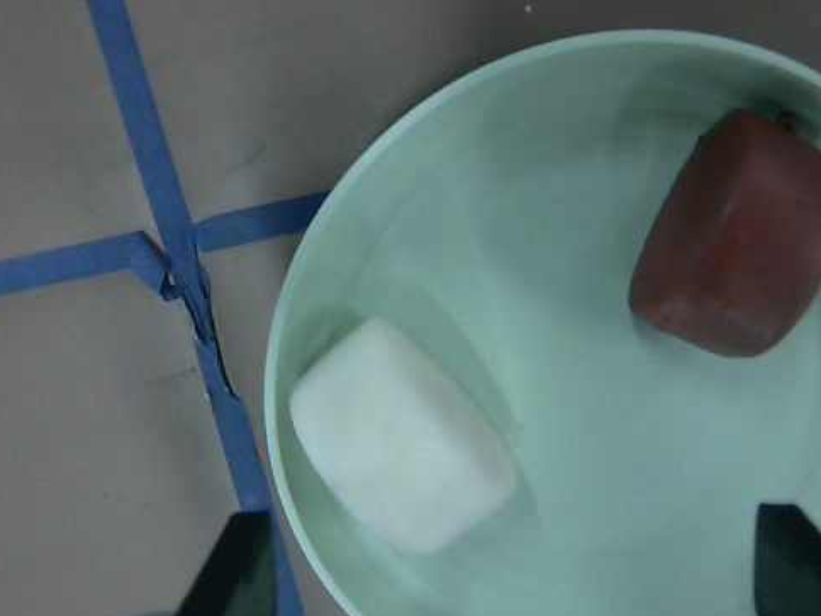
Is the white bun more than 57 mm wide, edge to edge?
No.

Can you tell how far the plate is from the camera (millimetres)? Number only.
228

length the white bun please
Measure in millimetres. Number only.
63

